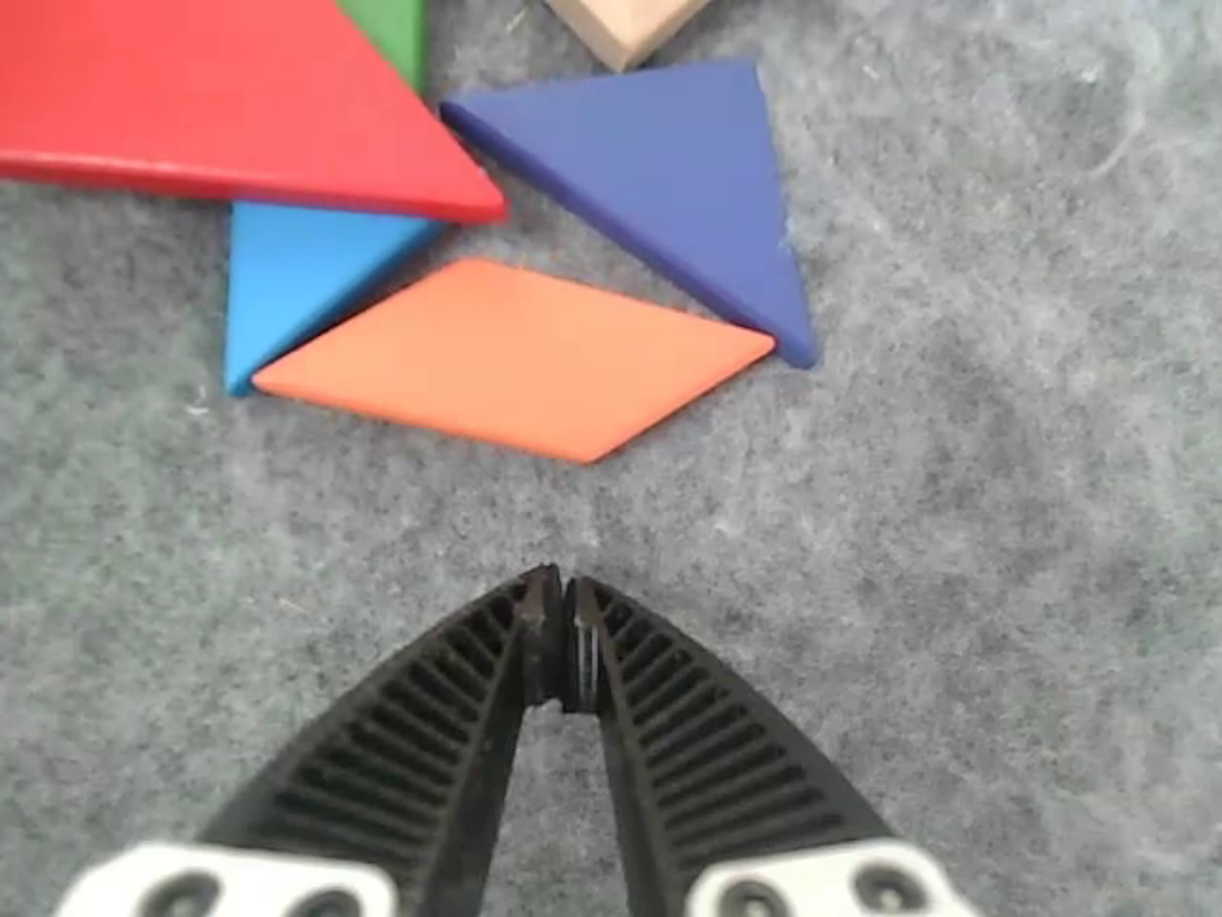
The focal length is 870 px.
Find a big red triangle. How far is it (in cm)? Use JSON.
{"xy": [212, 106], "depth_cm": 11.7}
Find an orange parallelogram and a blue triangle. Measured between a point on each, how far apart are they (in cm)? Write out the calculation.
Orange parallelogram: pixel (506, 362), depth ~ 12.8 cm
Blue triangle: pixel (296, 268), depth ~ 12.4 cm
Gap in the image plane ~ 3.2 cm
Depth gap = 12.8 - 12.4 = 0.4 cm
Straight-line distance = sqrt(gap in the image plane**2 + depth gap**2) = sqrt(3.2**2 + 0.4**2) = 3.2 cm
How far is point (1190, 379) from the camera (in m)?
0.159
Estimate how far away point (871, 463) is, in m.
0.147
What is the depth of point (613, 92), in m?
0.132
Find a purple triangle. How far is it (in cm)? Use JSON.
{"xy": [659, 172], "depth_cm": 13.4}
